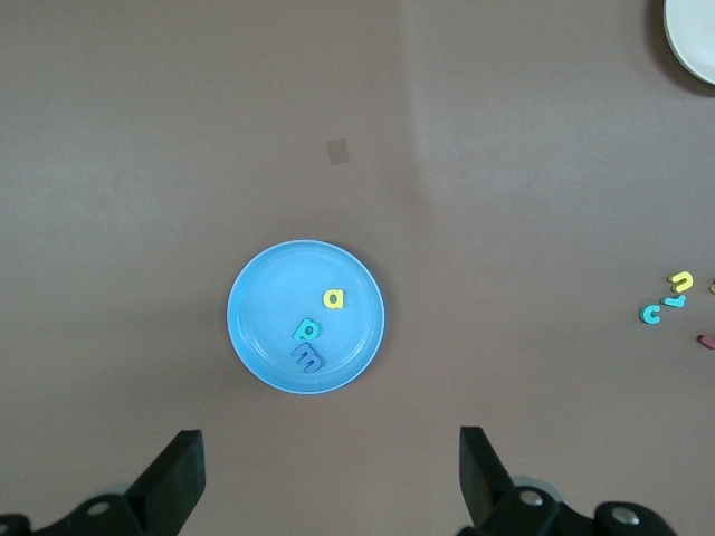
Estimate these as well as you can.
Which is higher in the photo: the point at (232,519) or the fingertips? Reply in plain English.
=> In the photo, the fingertips appear higher than the point at (232,519).
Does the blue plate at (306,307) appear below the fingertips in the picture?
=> No.
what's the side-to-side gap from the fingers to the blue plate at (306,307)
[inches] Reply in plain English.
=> I need to move sideways to line up with the blue plate at (306,307), and the move is 2.4 inches to the left.
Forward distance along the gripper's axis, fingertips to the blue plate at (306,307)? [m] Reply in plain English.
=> The forward distance from the fingertips along the tool axis to the blue plate at (306,307) is 0.396 meters.
